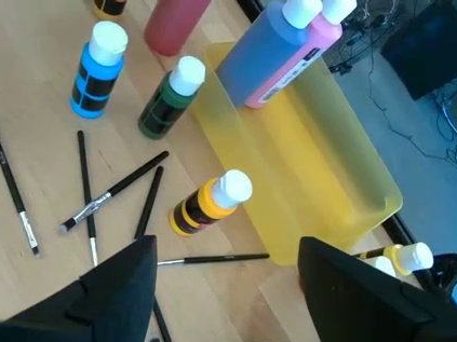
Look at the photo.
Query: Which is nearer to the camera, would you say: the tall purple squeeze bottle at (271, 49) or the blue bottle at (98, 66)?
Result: The blue bottle, it seems.
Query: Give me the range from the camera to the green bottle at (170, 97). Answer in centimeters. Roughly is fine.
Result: Approximately 31cm.
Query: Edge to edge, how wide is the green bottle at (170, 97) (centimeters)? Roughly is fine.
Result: 3cm wide.
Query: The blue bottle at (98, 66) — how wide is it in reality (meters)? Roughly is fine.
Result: I'd estimate 0.03m.
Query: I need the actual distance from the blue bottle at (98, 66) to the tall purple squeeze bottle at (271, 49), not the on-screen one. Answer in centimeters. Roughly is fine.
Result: roughly 16cm
